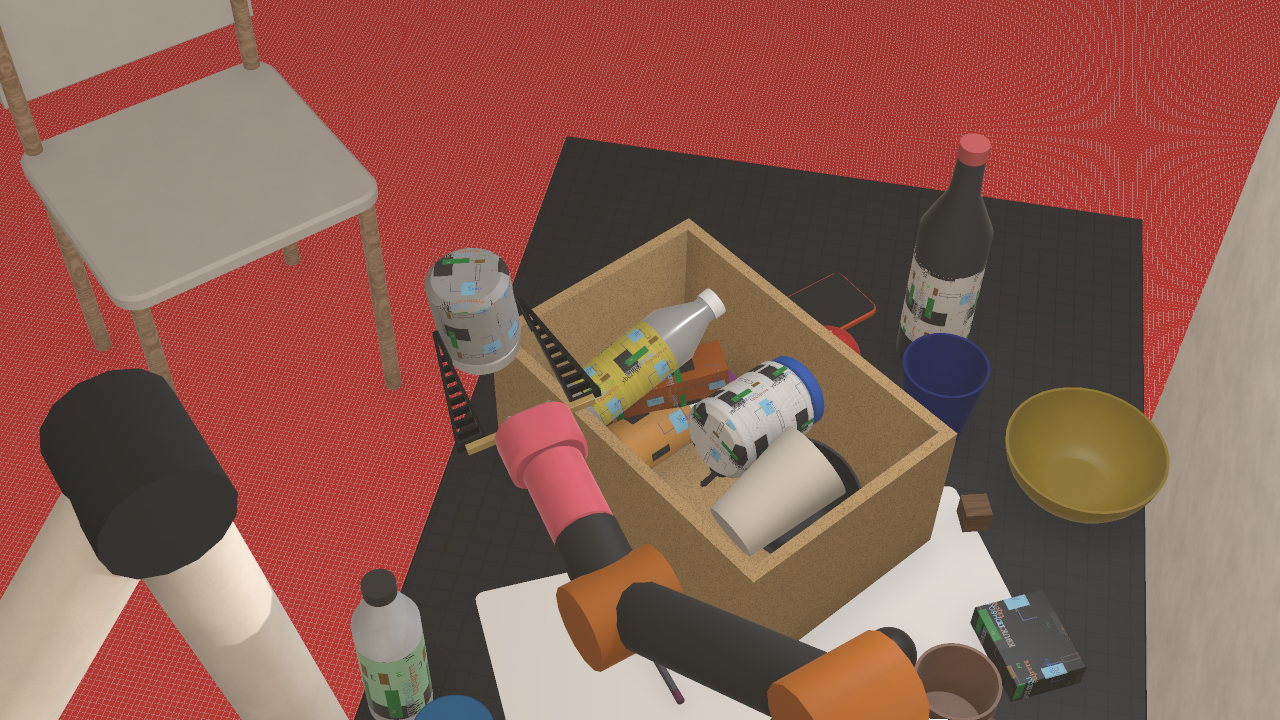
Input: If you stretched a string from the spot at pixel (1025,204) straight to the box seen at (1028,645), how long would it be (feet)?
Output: I'd say 2.1 ft.
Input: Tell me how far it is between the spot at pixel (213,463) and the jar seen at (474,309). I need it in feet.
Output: ~1.7 ft
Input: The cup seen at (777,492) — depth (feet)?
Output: 4.7 ft from the camera.
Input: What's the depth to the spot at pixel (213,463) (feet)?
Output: Its depth is about 2.7 ft.
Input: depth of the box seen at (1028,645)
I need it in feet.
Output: Estimated at 4.9 ft.
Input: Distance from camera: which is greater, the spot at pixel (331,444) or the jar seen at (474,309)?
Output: That's the spot at pixel (331,444).
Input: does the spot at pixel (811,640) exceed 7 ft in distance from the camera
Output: No.
